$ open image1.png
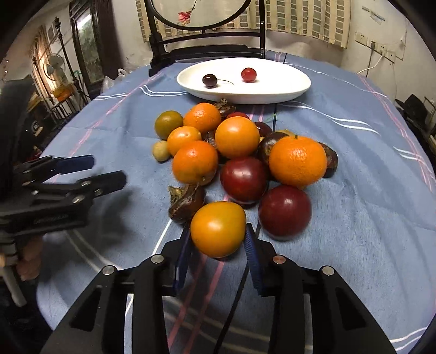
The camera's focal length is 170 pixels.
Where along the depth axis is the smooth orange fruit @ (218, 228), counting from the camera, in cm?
Depth: 9.8 cm.

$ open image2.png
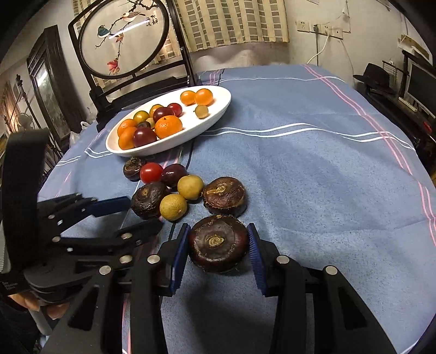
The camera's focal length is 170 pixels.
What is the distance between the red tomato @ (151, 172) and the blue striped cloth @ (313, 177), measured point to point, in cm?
roughly 18.1 cm

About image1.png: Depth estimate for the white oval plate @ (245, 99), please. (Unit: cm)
20.2 cm, roughly.

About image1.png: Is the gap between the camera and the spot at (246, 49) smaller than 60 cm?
Yes

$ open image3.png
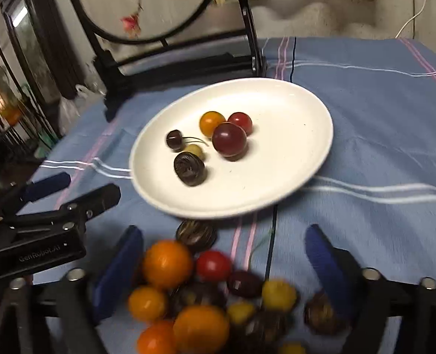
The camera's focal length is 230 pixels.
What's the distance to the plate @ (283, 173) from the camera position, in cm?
23.6 cm or so.

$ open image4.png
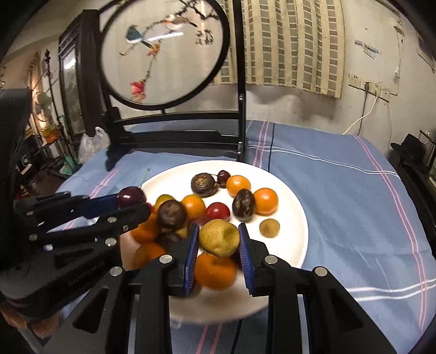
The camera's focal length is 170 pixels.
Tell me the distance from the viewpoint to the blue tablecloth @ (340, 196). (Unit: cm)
I'd estimate 25.0 cm.

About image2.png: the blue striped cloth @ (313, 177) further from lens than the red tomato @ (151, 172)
No

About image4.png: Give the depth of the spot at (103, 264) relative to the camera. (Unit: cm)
Roughly 6.4 cm.

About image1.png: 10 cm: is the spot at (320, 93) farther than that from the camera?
Yes

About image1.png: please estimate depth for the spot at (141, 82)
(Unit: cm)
It's about 37.6 cm away.

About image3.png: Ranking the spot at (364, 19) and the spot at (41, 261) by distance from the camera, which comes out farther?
Farther: the spot at (364, 19)

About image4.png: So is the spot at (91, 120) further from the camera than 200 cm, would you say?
No

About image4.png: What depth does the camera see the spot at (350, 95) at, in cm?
I'd say 63.7 cm.

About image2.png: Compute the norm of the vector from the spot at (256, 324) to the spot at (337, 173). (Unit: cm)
Around 16.7 cm.

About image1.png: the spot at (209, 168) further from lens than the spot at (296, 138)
Yes

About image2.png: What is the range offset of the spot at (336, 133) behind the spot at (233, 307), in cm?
About 9.0 cm further away.

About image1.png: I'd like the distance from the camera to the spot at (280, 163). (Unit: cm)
It's 10.7 cm away.

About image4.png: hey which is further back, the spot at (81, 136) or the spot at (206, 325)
The spot at (81, 136) is further away.

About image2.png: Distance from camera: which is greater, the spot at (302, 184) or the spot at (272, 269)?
The spot at (302, 184), I'd say.

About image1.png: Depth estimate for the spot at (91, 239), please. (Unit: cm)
13.0 cm or so.

